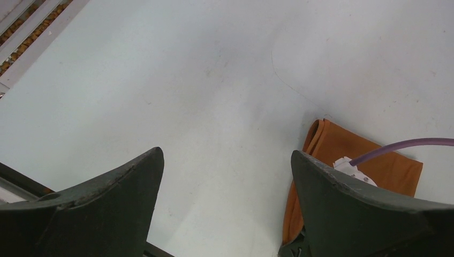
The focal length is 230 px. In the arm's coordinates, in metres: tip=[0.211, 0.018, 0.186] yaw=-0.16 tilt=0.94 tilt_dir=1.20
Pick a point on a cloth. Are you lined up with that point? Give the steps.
Cloth: at (331, 143)
Spot straight below the gripper: (191, 145)
Gap right in the picture ≈ 0.230 m
Gap up in the picture ≈ 0.002 m
Picture right, in the arm's axes = (cos(yaw), sin(yaw)) = (cos(-0.16), sin(-0.16)) = (0.987, -0.159)
Picture up, in the arm's axes = (-sin(yaw), cos(yaw)) = (0.159, 0.987)
Move = gap right × picture right + gap up × picture up = 0.230 × (0.987, -0.159) + 0.002 × (0.159, 0.987) = (0.227, -0.035) m
Target = tip + move = (0.211, 0.018) + (0.227, -0.035) = (0.438, -0.017) m
Length of the move = √(0.227² + (-0.035)²) = 0.230 m
Lined up (within 0.02 m)? 0.230 ≥ 0.02, so no
